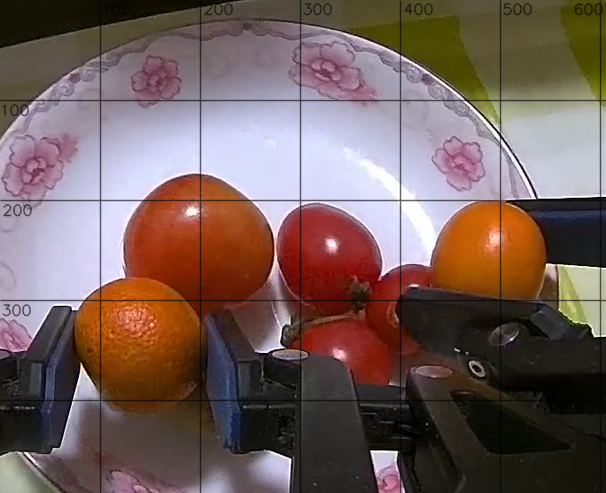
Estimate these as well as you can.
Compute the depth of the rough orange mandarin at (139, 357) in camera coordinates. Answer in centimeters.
Depth: 13.1 cm.
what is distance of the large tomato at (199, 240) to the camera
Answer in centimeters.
Depth: 17.5 cm.
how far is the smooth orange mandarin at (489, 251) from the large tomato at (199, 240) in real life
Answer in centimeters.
My estimate is 7.6 cm.
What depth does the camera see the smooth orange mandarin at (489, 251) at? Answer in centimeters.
I'd say 16.6 cm.
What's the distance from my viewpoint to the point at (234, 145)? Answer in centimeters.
That's 23.3 cm.
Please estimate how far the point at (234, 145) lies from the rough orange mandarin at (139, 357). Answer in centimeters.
Best guess: 11.8 cm.
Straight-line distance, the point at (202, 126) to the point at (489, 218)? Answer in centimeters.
~11.2 cm
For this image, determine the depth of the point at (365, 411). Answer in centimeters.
Estimated at 10.1 cm.
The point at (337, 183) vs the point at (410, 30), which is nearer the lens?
The nearer one is the point at (337, 183).
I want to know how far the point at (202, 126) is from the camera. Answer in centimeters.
Estimated at 23.3 cm.
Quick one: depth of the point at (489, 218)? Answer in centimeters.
About 17.1 cm.
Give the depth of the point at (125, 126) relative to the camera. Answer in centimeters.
Its depth is about 22.4 cm.
